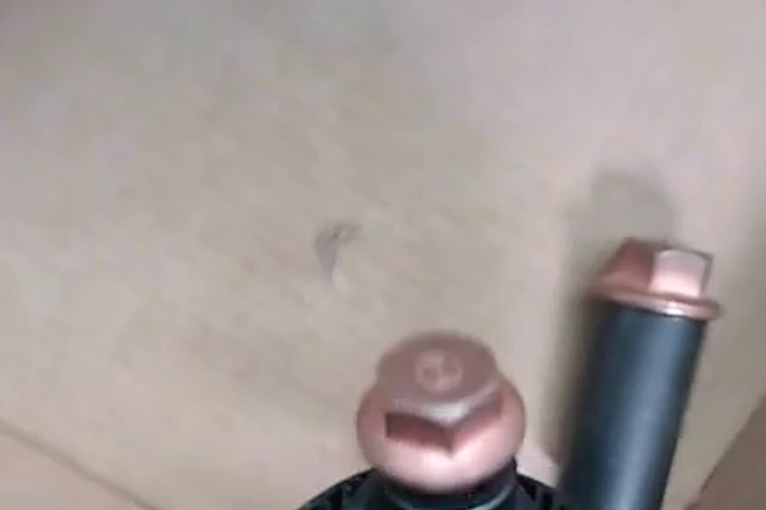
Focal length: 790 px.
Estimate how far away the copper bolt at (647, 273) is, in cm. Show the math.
Real span ≈ 1.8 cm
Edge pixels: (605, 263), (706, 288)
Span in pixels = sqrt((706 - 605)^2 + (288 - 263)^2) = 104 px
Depth = focal length * real span / span in pixels = 790 * 1.8 / 104 = 13.7 cm
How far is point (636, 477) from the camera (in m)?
0.14
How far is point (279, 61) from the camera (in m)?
0.14
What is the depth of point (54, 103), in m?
0.14
